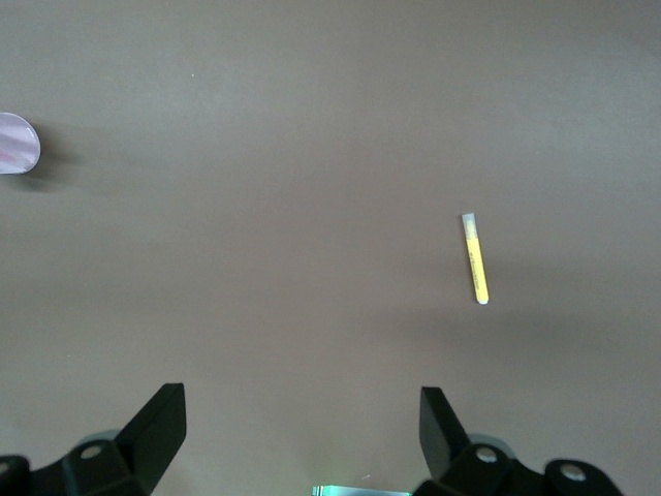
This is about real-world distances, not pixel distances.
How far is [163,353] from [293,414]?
8.84 inches

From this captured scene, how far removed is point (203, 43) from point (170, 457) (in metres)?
0.52

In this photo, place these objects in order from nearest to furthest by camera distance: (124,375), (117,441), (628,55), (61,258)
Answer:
(117,441), (628,55), (61,258), (124,375)

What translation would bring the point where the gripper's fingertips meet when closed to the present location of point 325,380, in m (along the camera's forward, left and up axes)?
(0.452, 0.000, -0.142)

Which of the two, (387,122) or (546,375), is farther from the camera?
(546,375)

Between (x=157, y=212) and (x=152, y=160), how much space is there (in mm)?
72

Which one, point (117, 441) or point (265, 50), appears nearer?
point (117, 441)

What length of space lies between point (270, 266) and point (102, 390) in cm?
35.0

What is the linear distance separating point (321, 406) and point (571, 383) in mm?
382

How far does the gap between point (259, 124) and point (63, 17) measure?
286 mm

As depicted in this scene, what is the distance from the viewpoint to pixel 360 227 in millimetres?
559

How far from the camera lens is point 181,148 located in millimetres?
545

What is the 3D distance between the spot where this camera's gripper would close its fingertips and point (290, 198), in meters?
0.41

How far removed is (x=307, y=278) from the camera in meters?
0.58

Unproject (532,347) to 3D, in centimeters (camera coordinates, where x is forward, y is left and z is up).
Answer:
(58.9, -29.5, -14.5)

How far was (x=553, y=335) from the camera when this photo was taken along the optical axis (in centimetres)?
58.3

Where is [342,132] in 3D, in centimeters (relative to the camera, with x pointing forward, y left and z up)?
(53.2, -1.2, 15.5)

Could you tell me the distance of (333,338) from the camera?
59.9 cm

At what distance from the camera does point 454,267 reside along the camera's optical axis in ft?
1.86

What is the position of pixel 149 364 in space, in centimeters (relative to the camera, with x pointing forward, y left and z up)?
(62.2, 28.8, -18.0)

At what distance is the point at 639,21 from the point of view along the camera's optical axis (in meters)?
0.49

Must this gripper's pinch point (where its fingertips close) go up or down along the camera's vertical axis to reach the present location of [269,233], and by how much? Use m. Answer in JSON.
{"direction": "up", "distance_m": 0.083}

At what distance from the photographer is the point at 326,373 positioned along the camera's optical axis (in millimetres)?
613

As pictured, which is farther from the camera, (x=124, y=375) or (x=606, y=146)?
(x=124, y=375)

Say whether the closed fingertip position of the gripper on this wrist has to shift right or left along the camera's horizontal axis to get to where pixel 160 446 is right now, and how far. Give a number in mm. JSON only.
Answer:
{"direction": "left", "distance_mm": 45}

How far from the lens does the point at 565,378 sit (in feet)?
1.96

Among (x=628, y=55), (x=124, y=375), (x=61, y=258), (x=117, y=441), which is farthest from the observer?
(x=124, y=375)
